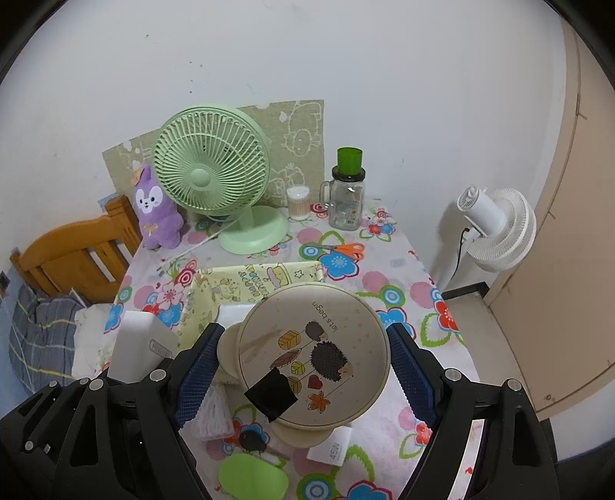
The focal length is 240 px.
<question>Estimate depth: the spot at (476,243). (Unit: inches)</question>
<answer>24.2 inches</answer>
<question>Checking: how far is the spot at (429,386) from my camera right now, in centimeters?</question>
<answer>6.6 centimeters</answer>
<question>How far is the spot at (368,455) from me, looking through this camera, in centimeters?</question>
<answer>23.0 centimeters</answer>
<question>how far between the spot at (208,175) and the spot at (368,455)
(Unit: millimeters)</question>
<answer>466 millimeters</answer>
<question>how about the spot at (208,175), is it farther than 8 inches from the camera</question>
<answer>yes</answer>
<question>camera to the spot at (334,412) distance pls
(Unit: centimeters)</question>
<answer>8.8 centimeters</answer>
